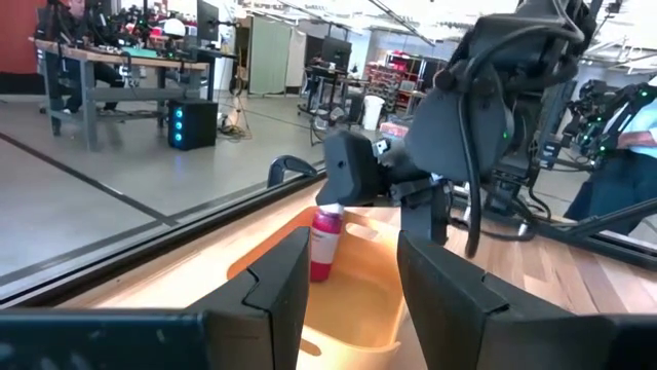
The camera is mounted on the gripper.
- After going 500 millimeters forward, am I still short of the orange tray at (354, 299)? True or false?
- false
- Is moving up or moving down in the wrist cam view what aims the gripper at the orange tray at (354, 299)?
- down
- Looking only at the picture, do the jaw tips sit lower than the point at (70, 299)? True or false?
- false
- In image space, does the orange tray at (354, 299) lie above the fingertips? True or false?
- false
